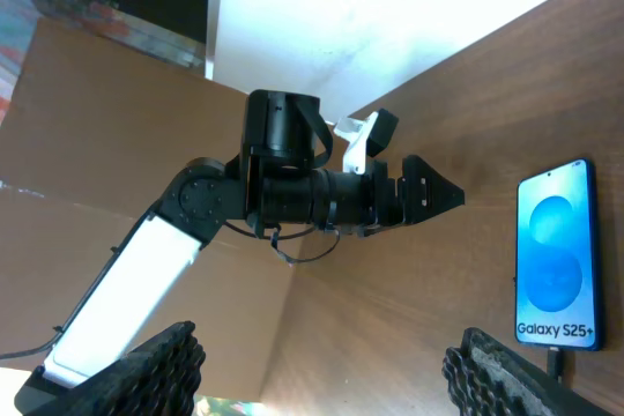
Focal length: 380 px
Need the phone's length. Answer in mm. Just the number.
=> 156
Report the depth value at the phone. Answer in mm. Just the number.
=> 312
